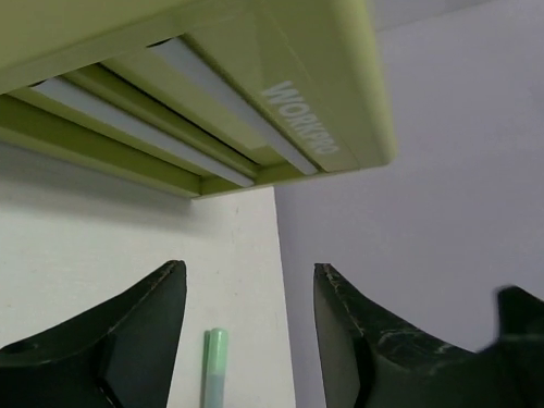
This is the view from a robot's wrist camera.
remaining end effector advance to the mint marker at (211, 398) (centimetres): 5
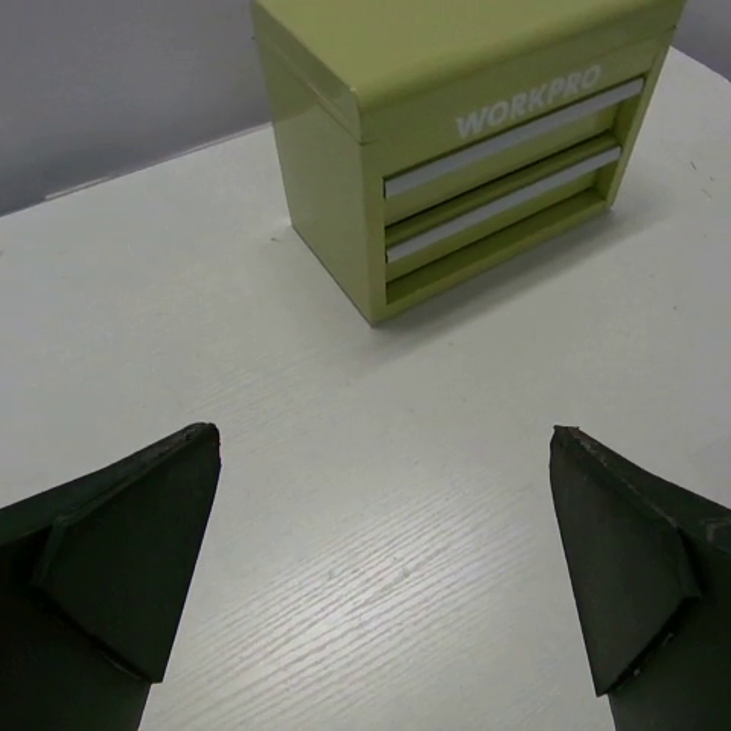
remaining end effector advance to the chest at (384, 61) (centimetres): 28
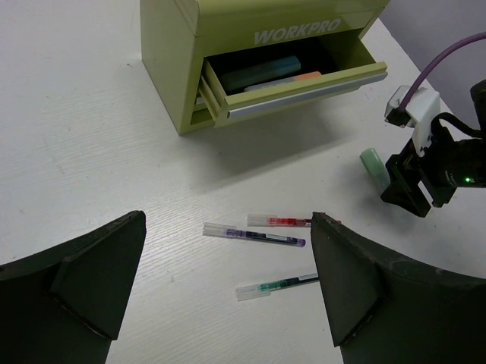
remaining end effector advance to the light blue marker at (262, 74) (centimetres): 27
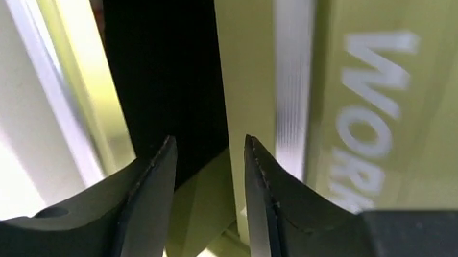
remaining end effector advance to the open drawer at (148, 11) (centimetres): 8
